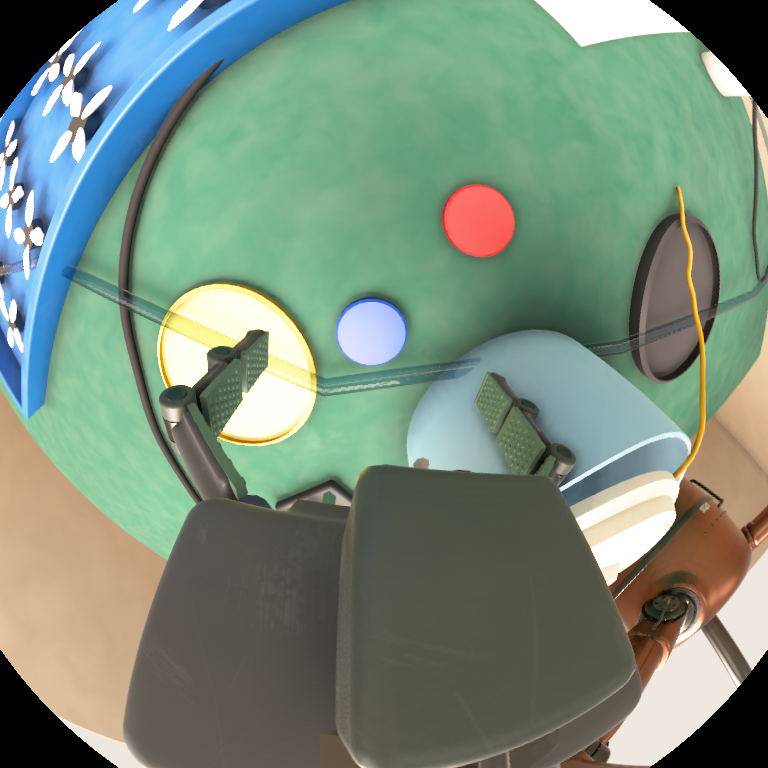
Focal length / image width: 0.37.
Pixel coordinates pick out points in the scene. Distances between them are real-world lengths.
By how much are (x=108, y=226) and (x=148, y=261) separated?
79 mm

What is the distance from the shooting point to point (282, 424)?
282 mm

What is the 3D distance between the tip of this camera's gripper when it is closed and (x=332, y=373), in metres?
0.096

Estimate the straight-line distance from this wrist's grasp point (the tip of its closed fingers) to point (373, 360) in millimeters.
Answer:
70

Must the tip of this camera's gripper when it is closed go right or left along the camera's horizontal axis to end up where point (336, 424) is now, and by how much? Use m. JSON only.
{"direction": "left", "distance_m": 0.046}

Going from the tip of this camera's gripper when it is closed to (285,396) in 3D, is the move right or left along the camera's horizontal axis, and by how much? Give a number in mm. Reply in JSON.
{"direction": "left", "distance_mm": 93}

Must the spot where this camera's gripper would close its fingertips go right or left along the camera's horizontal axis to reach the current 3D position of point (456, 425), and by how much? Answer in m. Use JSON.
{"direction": "right", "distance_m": 0.057}

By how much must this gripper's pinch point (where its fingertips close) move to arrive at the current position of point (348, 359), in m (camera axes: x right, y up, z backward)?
(-0.029, 0.012, -0.078)

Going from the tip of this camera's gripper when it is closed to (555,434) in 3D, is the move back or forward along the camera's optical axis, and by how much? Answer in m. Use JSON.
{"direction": "back", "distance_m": 0.035}

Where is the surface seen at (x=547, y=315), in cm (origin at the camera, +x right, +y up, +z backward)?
(15.7, 6.6, -23.4)

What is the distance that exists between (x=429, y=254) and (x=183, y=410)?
19.8cm

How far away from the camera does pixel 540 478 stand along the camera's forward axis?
3.6 centimetres

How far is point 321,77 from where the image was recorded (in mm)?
120

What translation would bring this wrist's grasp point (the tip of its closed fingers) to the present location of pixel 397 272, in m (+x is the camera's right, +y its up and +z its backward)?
(0.014, 0.079, -0.041)

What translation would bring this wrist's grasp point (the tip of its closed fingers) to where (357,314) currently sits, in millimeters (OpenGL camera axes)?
(-18, 46, -47)

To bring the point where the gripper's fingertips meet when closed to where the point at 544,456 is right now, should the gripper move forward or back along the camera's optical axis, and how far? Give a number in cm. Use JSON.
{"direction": "back", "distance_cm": 5.7}

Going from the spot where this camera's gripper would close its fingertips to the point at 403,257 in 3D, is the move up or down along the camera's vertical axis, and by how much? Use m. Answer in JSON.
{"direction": "up", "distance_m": 0.090}

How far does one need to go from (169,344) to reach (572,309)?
408 mm

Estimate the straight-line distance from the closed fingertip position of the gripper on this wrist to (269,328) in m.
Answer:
0.118

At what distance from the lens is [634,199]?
16.3 centimetres
